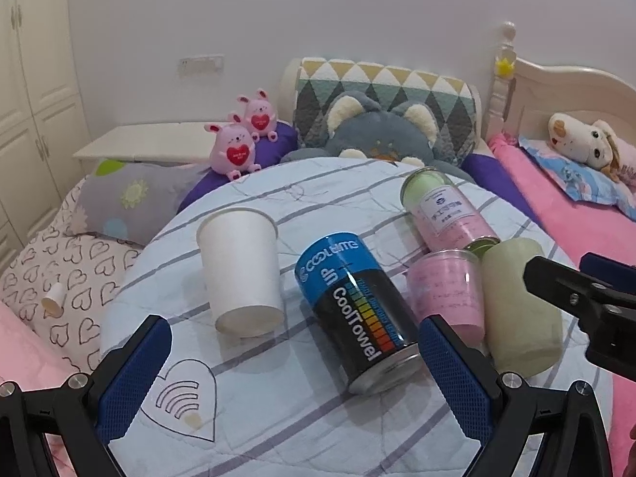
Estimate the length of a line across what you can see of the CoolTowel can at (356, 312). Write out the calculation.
Real size ~ 5.8 cm
Opposite edges: (322, 329), (399, 292)
Size in the image = sqrt((399 - 322)**2 + (329 - 292)**2) = 85 px
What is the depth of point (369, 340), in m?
0.17
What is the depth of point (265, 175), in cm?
42.2
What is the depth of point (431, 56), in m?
0.93
